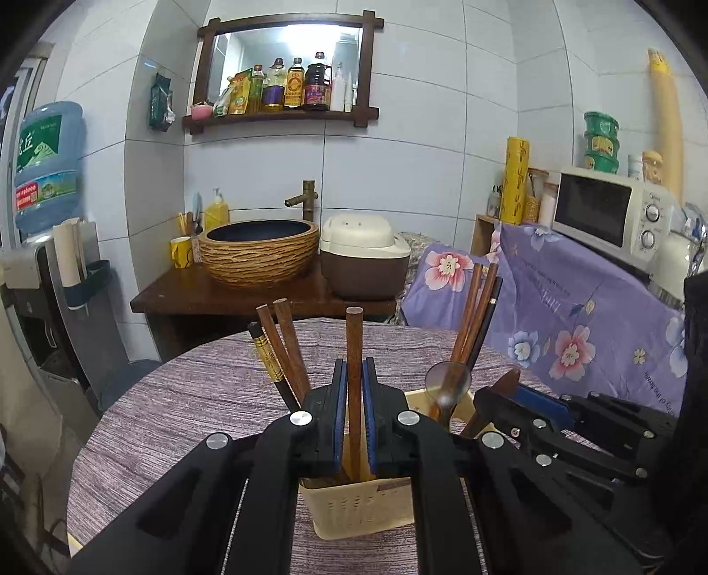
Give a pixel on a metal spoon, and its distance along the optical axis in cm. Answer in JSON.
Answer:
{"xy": [448, 381], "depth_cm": 19.1}

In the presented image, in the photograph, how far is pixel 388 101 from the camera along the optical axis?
2.878 ft

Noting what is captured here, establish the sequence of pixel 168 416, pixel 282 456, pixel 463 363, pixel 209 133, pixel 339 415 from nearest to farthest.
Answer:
1. pixel 282 456
2. pixel 339 415
3. pixel 463 363
4. pixel 168 416
5. pixel 209 133

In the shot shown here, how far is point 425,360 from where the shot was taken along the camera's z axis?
1.564 feet

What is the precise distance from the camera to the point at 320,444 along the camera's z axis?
0.236 ft

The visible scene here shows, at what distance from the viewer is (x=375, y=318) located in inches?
28.50

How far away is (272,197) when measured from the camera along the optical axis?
3.262 feet

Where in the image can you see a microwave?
[614,216]

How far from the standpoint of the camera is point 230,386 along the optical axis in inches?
15.20

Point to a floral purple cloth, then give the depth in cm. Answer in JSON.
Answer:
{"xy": [552, 309], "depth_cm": 66.7}

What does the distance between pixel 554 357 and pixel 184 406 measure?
873 millimetres

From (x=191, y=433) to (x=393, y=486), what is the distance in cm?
29.9

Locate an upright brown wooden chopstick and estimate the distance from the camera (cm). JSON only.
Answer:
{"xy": [354, 335], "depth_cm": 11.7}

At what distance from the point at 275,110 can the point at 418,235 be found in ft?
2.441

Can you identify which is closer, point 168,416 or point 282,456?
point 282,456

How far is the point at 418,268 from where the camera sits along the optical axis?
747mm

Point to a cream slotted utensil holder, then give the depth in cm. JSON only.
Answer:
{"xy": [354, 508], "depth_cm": 14.9}

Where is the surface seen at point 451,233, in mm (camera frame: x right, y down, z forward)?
(439, -286, 1154)

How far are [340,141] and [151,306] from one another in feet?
2.910

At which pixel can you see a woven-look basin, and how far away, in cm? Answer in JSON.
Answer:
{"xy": [258, 251], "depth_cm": 65.1}

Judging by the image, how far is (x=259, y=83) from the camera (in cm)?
72.6

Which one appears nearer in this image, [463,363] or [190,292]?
[463,363]

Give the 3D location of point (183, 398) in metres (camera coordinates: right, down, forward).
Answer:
(-0.270, 0.160, 0.345)
